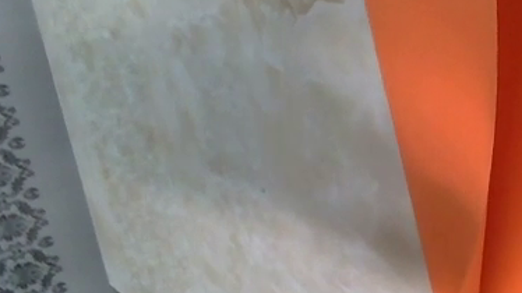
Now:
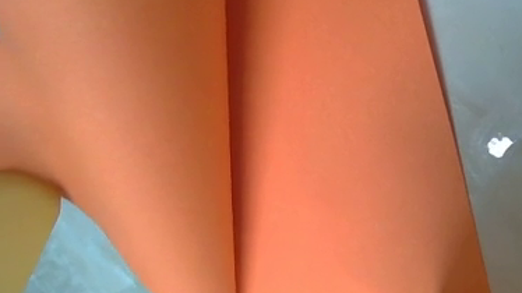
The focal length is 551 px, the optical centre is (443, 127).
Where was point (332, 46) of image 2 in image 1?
out of view
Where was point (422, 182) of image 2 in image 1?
out of view
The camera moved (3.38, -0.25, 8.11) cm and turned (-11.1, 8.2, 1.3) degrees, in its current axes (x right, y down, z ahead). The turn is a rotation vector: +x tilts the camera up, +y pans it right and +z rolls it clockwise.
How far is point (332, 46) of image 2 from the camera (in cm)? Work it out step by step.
In image 1: out of view, so can't triangulate
Depth ≈ 7.6 cm
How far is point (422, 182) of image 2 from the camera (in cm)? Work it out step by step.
In image 1: out of view, so can't triangulate
Depth ≈ 7.8 cm
